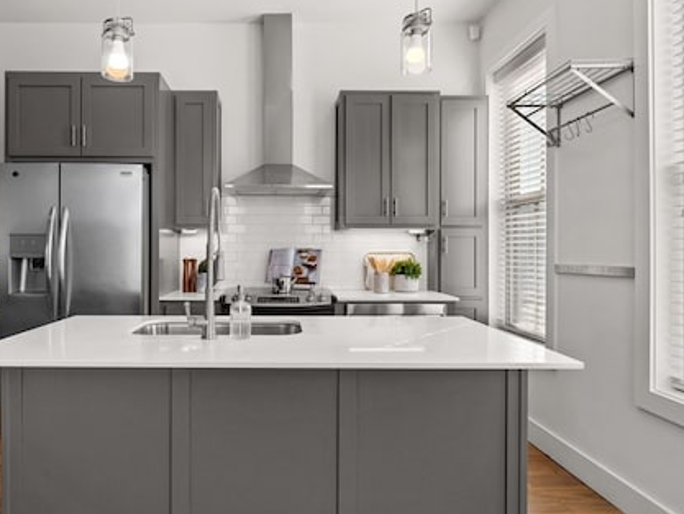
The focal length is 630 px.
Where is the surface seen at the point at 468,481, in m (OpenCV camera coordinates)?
(0.40, 0.73, 2.10)

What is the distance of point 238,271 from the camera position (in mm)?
4692

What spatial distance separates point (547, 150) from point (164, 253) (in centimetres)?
262

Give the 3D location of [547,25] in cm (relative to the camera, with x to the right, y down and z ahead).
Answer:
(114, -130, 365)

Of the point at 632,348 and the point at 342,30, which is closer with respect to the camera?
the point at 632,348

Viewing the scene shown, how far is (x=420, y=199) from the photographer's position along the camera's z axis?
14.7ft

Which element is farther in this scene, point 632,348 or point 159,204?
point 159,204

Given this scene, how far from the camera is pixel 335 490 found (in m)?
2.07

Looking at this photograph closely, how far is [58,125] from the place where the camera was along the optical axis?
391 centimetres

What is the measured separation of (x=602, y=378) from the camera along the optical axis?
3.10m

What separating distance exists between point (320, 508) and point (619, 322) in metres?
1.65

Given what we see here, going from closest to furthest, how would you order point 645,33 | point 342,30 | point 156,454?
point 156,454 < point 645,33 < point 342,30

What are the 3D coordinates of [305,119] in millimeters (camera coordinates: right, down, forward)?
(-278, -1040, 4724)

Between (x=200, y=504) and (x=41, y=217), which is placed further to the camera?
(x=41, y=217)

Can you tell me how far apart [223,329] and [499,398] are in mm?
1181

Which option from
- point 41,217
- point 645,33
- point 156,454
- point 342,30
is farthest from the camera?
point 342,30

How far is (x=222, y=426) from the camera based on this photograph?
2.04 metres

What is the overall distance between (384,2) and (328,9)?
1.30 ft

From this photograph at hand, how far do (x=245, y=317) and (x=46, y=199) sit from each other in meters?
2.22

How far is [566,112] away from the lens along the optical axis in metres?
3.43

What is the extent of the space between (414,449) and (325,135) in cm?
308

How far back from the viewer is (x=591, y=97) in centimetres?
315

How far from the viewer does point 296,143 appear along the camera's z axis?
4715 mm
